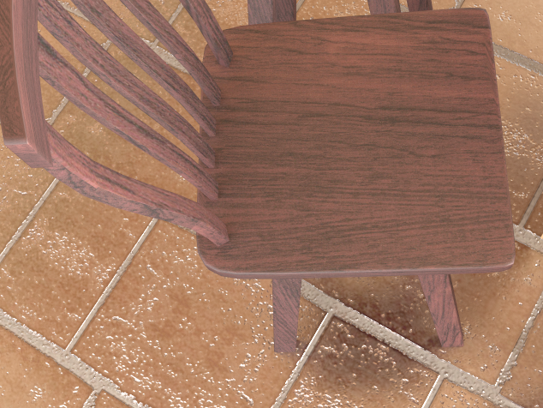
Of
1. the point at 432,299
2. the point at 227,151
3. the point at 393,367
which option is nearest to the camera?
the point at 227,151

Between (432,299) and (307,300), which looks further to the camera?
(307,300)

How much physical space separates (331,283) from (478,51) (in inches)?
35.7

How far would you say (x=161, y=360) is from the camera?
1.86 meters

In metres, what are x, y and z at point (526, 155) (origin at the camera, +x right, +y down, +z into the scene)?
(0.65, -0.12, 1.90)

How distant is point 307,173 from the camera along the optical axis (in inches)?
41.3

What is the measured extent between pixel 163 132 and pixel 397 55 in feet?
3.58

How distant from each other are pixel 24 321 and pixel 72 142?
0.49 metres

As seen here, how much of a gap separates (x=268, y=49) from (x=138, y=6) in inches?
10.9

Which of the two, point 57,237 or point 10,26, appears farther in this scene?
point 57,237

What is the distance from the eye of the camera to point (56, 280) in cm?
197

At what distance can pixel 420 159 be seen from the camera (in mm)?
1030

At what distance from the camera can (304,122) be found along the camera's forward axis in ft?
3.52

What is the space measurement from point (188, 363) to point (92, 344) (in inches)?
9.8

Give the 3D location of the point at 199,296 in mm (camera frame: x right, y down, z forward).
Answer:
(-179, 229, 1903)

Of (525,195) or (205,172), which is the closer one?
(205,172)

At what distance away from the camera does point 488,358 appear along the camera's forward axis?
1.75 meters

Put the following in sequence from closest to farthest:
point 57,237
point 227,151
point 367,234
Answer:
1. point 367,234
2. point 227,151
3. point 57,237

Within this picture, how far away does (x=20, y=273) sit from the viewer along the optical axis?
6.54 ft

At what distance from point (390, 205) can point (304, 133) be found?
0.16 meters

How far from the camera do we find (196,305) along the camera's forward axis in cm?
190

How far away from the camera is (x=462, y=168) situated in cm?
102

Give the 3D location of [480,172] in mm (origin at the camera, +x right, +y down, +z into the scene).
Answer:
(282, -42, 1012)
